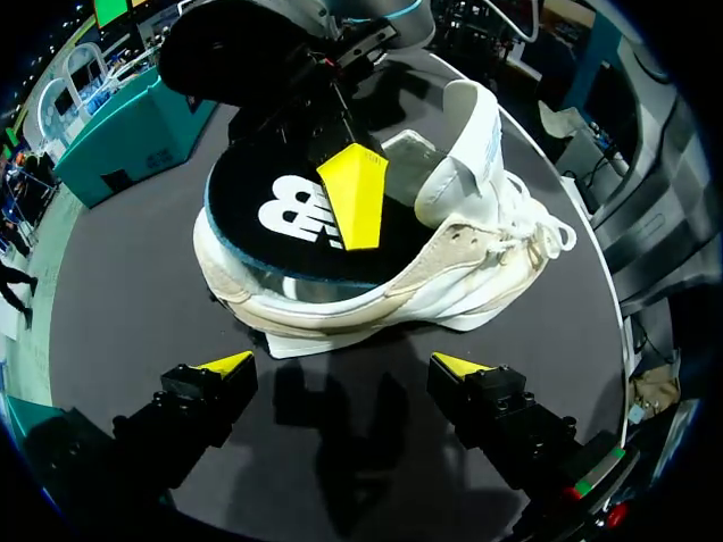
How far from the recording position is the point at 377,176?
8.8cm

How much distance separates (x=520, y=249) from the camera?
0.149m

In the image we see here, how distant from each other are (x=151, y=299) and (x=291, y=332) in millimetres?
195

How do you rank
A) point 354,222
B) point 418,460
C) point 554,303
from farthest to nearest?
point 554,303
point 418,460
point 354,222

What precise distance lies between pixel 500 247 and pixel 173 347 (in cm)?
26.6

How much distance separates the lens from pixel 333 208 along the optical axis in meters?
0.089

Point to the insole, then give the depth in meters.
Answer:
(272, 233), 0.078 meters

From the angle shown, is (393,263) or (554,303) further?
(554,303)

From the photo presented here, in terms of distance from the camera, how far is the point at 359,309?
0.107m

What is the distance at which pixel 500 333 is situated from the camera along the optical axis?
0.616 feet

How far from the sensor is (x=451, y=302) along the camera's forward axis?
0.134 metres

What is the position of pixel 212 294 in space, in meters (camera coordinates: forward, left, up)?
(0.188, 0.135, -0.022)

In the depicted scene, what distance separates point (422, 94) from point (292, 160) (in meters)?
0.423

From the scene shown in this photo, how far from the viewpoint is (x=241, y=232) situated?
72 mm

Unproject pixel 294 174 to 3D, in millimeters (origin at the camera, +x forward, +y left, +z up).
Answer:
(94, 28, 41)

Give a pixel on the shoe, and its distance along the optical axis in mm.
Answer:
[454,273], 111 mm

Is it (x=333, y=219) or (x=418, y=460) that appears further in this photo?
(x=418, y=460)

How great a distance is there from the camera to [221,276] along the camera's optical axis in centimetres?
8.8

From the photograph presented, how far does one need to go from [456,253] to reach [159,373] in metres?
0.260
